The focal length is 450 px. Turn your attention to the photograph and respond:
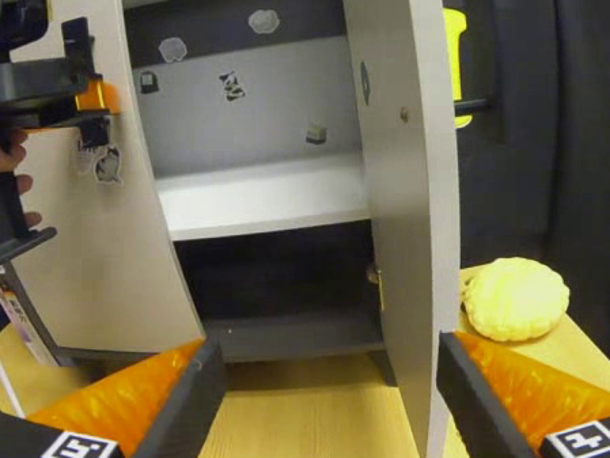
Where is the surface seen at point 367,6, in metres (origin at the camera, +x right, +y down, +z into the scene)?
(0.041, -0.166, 0.251)

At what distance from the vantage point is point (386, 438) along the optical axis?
0.494 metres

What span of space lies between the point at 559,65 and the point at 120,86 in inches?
39.15

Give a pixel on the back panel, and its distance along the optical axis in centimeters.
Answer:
(246,79), 66.4 centimeters

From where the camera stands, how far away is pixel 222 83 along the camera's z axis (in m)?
0.667

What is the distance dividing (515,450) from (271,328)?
1.766ft

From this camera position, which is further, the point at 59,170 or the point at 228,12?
the point at 228,12

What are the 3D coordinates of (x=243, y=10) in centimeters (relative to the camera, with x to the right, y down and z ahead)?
(-10.3, -39.2, 61.1)

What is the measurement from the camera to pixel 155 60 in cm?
64.7

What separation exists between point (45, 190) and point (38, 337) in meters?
0.392

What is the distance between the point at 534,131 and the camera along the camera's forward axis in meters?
0.931

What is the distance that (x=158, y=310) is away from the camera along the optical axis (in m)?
0.505

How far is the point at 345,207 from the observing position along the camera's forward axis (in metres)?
0.481

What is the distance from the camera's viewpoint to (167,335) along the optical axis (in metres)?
0.528

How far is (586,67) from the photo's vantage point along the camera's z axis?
81.2 centimetres

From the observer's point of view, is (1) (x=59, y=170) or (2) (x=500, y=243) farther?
(2) (x=500, y=243)

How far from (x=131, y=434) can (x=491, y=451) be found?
9.2cm

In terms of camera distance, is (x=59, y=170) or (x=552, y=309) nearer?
(x=59, y=170)
